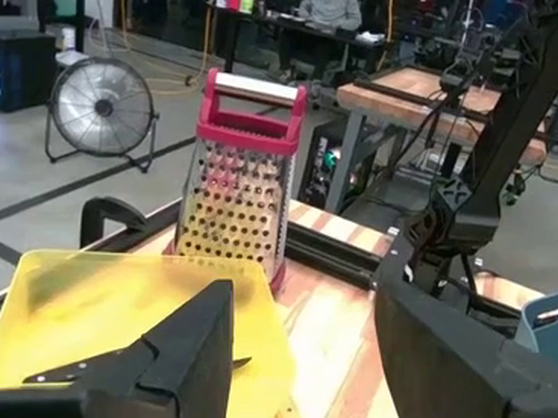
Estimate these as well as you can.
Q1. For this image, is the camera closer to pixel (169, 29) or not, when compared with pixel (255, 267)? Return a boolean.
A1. False

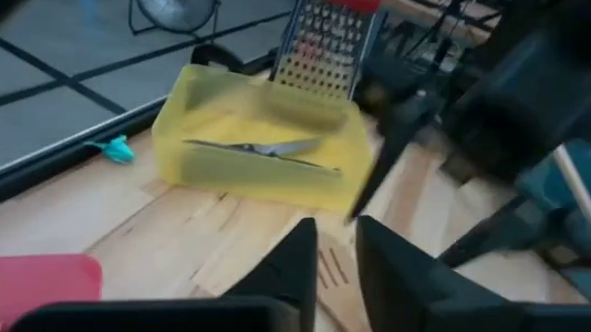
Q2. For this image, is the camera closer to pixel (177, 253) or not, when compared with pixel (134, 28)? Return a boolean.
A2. True

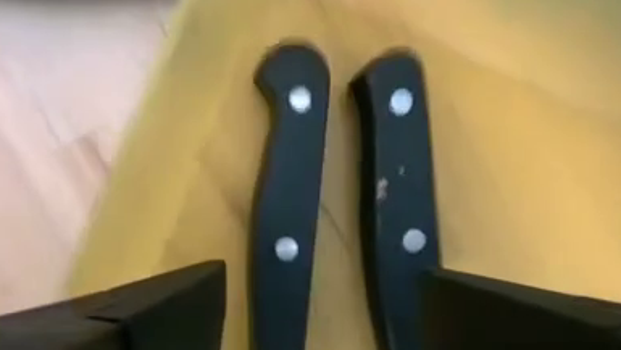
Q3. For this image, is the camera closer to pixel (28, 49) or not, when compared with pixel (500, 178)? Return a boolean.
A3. True

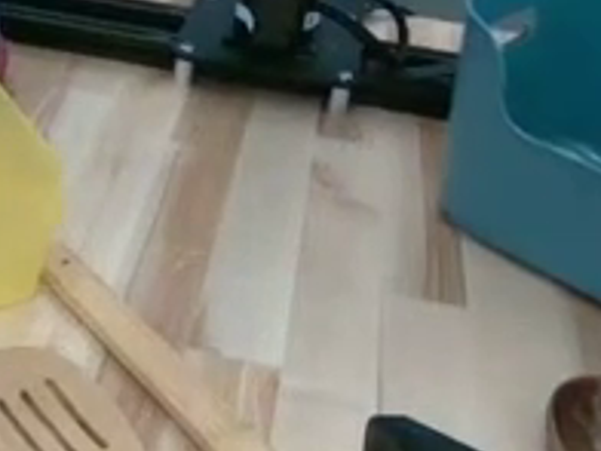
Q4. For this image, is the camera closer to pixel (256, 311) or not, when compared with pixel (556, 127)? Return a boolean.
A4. True

